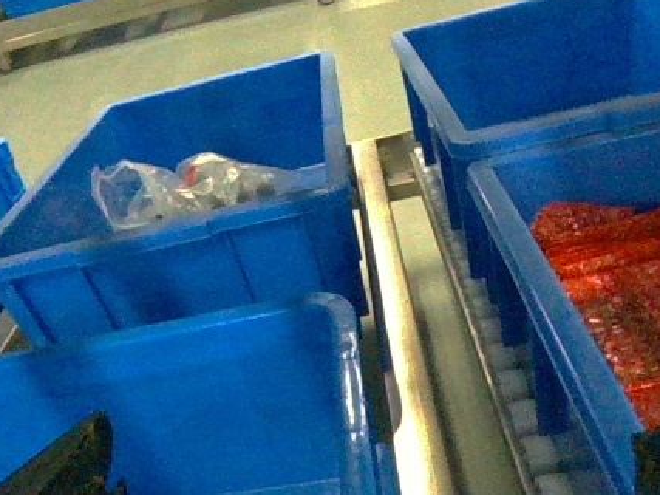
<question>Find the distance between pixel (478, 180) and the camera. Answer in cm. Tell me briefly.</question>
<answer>From the viewpoint of this photo, pixel (478, 180) is 46.0 centimetres away.</answer>
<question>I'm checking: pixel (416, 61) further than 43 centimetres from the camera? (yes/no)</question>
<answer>Yes</answer>
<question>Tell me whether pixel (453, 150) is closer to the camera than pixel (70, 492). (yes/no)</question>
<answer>No</answer>
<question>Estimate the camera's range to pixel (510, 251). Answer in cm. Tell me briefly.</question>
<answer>Measured from the camera, pixel (510, 251) is 37.2 centimetres away.</answer>
